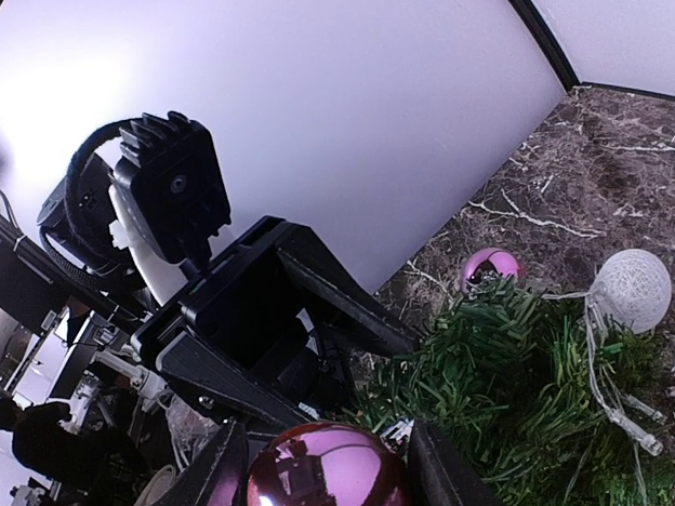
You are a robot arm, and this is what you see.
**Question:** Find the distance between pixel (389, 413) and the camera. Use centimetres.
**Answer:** 15.7 centimetres

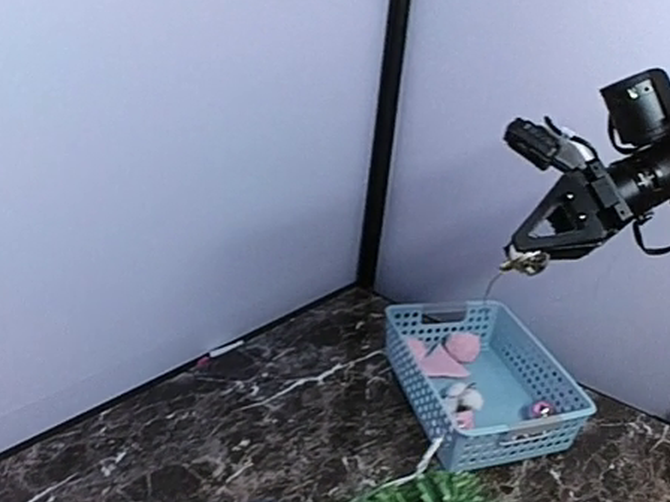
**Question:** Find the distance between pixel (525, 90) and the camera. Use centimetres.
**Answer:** 78.2 centimetres

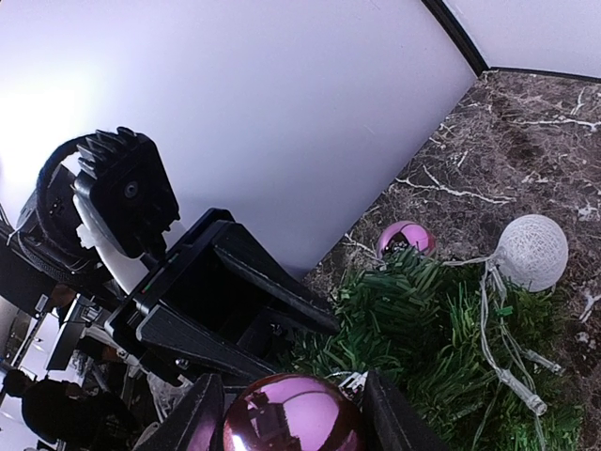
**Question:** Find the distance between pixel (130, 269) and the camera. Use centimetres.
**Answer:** 17.0 centimetres

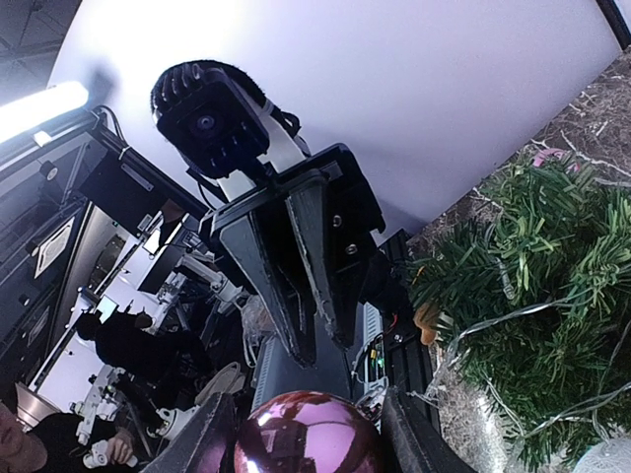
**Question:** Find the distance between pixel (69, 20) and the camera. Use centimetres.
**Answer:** 190.4 centimetres

